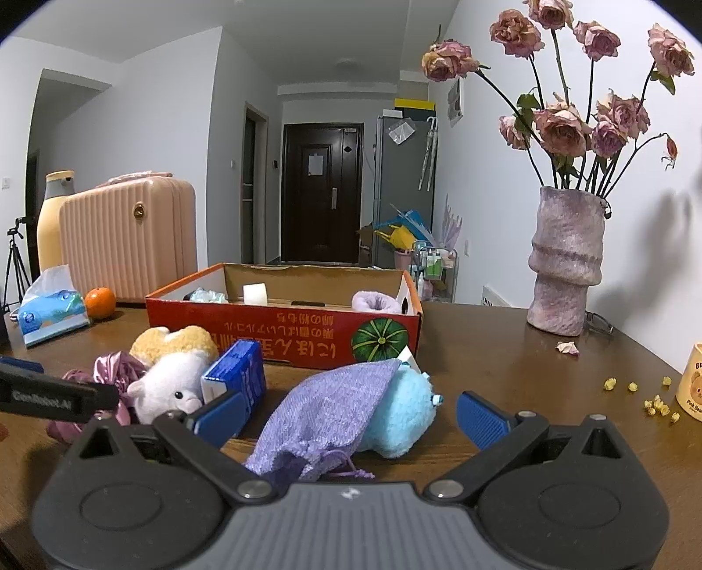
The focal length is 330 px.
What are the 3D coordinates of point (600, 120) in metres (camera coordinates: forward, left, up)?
(0.290, -0.345, 0.273)

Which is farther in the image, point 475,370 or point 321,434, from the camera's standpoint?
point 475,370

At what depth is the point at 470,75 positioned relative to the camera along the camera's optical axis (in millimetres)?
1458

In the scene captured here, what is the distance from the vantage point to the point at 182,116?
2.221m

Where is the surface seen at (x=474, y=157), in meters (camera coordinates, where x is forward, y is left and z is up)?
(1.586, -0.689, 0.892)

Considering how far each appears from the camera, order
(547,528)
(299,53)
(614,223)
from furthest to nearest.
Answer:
(299,53)
(614,223)
(547,528)

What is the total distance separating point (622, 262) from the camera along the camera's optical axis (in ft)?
1.672

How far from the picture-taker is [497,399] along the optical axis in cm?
30.2

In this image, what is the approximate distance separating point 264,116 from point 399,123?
6.440ft

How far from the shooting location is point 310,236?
15.650 feet

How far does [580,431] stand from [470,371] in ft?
0.984

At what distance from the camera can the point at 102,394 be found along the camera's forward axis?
16.2cm

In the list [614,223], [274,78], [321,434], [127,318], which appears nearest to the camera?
[321,434]

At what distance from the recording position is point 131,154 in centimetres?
232.5

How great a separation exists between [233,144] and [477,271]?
2.709 m

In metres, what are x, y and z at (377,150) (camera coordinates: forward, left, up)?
(2.726, -0.239, 1.531)

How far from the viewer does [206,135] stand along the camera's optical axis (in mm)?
2299

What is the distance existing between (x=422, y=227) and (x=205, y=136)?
6.545ft

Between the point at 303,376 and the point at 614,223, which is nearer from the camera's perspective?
the point at 303,376

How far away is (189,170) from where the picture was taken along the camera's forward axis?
94.70 inches

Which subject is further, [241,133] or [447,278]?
[241,133]

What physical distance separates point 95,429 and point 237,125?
11.752 feet

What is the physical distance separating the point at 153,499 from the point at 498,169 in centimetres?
157.6
